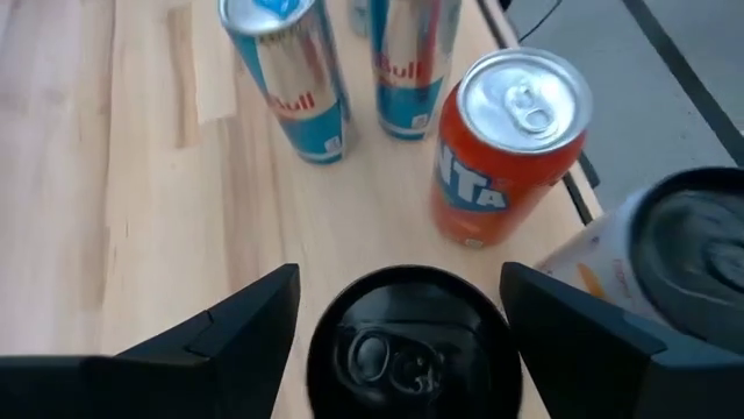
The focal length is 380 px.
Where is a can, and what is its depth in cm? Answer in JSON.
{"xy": [517, 105], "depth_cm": 16.1}
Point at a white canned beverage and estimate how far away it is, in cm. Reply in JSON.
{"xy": [655, 257], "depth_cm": 10.3}
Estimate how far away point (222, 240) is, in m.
0.331
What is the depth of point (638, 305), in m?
0.102
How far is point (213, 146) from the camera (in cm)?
36.8
